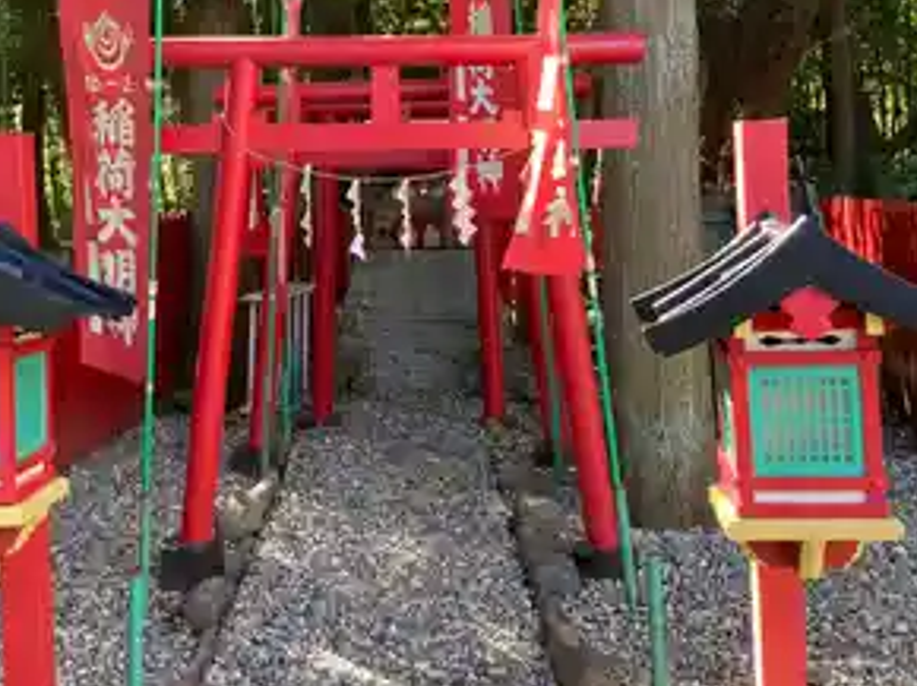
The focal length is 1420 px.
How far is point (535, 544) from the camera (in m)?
7.443
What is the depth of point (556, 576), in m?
6.742
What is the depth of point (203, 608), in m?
6.391
